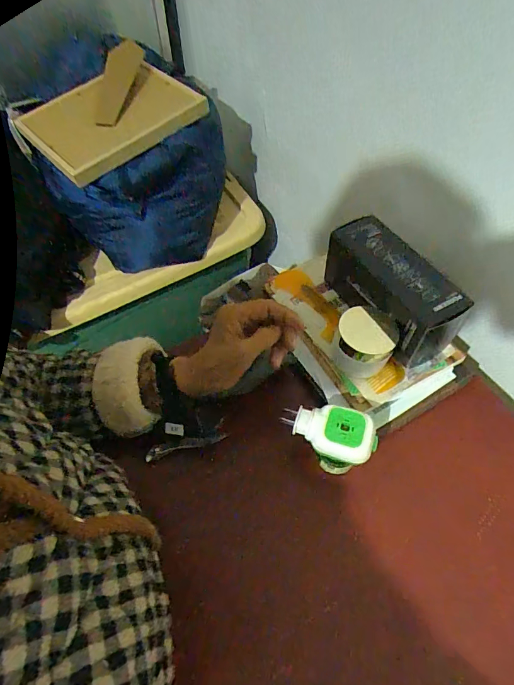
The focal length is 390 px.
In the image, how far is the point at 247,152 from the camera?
93.6 cm

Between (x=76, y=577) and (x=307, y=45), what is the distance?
648mm

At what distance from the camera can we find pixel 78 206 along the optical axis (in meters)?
0.74

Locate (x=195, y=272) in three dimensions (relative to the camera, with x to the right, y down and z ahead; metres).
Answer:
(-0.129, -0.148, 0.817)

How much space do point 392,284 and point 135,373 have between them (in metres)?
0.30

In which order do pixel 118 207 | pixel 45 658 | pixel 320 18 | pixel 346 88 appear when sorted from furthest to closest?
pixel 118 207, pixel 346 88, pixel 320 18, pixel 45 658

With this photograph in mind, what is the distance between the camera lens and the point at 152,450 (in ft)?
1.44

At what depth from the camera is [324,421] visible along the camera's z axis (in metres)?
0.39

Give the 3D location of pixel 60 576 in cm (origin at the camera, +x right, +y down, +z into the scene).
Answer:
(-10.5, 12.6, 20.8)

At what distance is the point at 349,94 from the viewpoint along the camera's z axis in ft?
2.00

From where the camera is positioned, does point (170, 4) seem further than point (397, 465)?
Yes

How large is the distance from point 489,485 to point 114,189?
0.72 metres

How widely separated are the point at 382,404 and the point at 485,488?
0.14 metres

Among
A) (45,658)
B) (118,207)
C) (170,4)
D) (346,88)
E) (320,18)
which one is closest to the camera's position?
(45,658)

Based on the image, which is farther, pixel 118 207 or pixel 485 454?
pixel 118 207

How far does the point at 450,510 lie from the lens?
0.43 m

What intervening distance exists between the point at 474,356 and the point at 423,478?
22.1 centimetres

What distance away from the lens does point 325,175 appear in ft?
2.96

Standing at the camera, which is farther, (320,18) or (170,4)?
(170,4)

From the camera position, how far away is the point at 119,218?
738 mm

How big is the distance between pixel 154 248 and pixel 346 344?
1.667 ft

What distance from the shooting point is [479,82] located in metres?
0.30

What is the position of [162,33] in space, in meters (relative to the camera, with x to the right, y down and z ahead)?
(-0.243, -0.798, 1.002)
